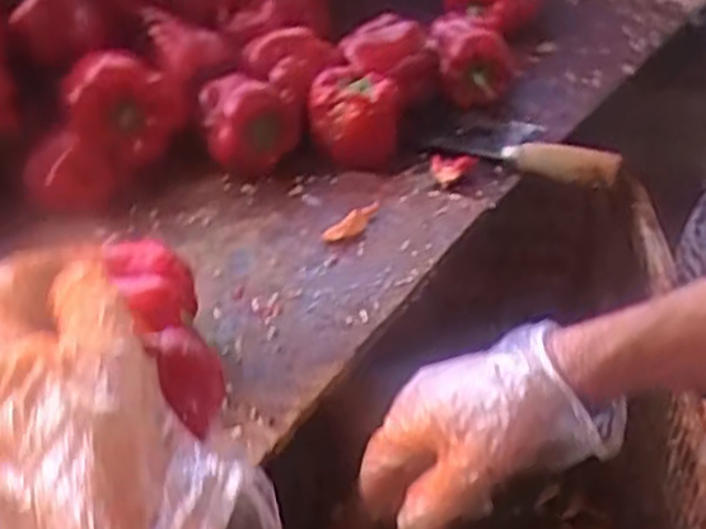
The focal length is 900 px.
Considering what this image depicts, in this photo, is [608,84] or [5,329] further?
[608,84]

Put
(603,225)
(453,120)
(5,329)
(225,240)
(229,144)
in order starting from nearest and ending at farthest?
(5,329) → (225,240) → (229,144) → (453,120) → (603,225)

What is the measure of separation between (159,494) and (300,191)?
0.467 meters

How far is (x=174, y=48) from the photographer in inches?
27.92

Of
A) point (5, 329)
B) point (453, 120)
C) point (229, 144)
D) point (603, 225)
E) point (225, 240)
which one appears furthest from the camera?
point (603, 225)

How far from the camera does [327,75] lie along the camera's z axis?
78.0cm

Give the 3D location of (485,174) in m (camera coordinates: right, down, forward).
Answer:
(0.113, -0.077, 0.766)

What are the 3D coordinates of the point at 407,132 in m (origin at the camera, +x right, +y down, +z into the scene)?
(0.050, -0.120, 0.813)

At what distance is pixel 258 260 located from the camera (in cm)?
65.8

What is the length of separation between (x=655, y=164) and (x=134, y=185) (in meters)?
0.768

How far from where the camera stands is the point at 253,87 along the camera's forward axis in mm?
756

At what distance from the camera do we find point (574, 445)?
18.90 inches

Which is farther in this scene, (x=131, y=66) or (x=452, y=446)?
(x=131, y=66)

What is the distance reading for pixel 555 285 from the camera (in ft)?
3.120

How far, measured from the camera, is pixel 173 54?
712 millimetres

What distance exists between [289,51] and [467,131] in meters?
0.178

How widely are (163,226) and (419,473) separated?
12.29 inches

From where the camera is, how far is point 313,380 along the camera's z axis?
1.804 ft

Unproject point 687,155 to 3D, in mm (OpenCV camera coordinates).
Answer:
(471, -153, 1262)

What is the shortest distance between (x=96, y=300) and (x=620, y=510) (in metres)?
0.605

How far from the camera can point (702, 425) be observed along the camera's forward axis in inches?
24.97

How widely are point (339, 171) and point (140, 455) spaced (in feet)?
1.608

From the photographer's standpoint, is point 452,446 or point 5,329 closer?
point 5,329
